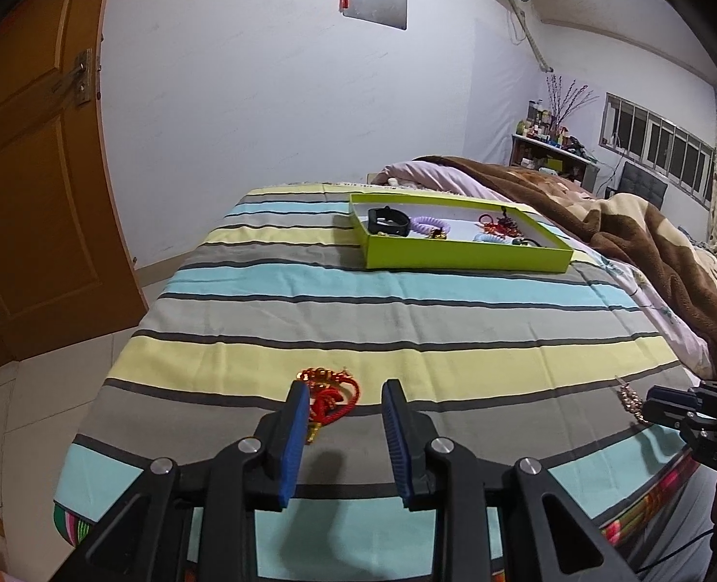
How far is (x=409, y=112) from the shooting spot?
1432 millimetres

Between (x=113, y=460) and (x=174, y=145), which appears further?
(x=174, y=145)

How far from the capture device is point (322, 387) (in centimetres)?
16.5

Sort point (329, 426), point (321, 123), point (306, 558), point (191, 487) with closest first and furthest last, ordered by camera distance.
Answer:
1. point (191, 487)
2. point (306, 558)
3. point (329, 426)
4. point (321, 123)

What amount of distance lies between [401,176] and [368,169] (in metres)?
0.768

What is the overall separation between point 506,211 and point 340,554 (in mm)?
488

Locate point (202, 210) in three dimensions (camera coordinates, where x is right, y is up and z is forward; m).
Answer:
(-0.671, 0.359, 1.135)

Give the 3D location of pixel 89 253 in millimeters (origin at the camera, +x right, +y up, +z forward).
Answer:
(-855, 142, 659)

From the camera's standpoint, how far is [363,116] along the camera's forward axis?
1311 millimetres

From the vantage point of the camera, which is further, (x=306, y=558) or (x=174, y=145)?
(x=174, y=145)

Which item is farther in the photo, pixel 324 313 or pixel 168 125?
pixel 168 125

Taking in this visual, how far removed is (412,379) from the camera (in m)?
0.180

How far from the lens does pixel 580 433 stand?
0.460 ft

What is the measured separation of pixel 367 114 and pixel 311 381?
4.890ft

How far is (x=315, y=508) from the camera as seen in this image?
0.353 feet

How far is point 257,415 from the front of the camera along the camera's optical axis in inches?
5.79

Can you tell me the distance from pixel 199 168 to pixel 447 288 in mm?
1180

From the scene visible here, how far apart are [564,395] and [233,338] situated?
244 millimetres

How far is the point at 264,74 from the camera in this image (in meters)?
0.961

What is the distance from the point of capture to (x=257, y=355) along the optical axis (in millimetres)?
185

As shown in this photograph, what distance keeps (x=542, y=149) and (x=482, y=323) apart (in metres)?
2.633

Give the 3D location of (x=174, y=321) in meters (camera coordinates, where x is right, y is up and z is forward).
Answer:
(-0.145, -0.022, 0.203)

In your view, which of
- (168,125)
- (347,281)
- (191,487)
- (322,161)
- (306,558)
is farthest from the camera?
(322,161)
